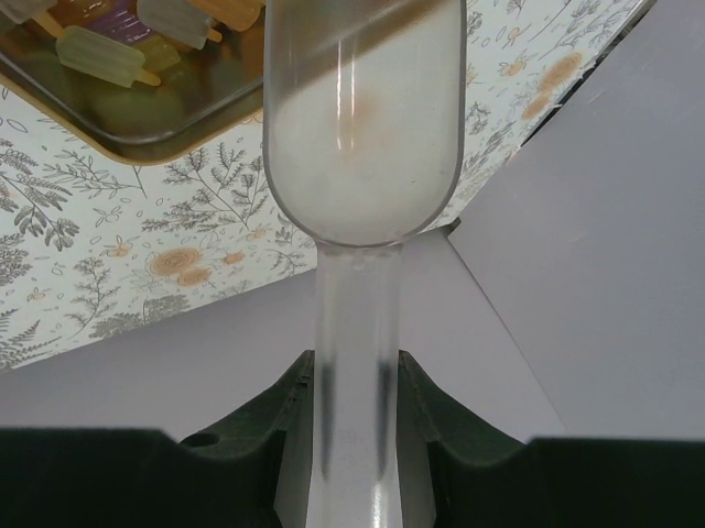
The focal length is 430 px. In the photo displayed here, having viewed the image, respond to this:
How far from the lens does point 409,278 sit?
0.58 metres

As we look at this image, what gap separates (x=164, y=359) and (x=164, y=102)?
13.57 inches

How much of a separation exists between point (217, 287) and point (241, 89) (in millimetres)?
287

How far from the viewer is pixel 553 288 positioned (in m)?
0.52

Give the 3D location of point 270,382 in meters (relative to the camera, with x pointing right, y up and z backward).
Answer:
(-0.017, -0.023, -0.087)

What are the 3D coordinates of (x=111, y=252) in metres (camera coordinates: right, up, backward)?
(-0.165, 0.011, -0.295)

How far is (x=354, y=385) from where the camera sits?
0.374 feet

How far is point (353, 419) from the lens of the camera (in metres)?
0.11

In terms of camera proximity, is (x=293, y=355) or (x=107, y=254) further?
(x=107, y=254)

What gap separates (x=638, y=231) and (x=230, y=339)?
43.3cm

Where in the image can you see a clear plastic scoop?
[364, 132]

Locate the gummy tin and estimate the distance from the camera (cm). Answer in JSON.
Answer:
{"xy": [110, 77], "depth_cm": 15.8}

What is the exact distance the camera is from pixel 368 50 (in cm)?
9.5

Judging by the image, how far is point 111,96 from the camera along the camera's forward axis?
0.525 ft

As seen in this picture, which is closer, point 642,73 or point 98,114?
point 98,114

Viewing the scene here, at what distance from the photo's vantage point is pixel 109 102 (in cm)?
15.8

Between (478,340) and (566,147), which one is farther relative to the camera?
(478,340)

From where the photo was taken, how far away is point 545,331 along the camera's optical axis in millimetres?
552

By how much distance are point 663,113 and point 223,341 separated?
47.6 centimetres
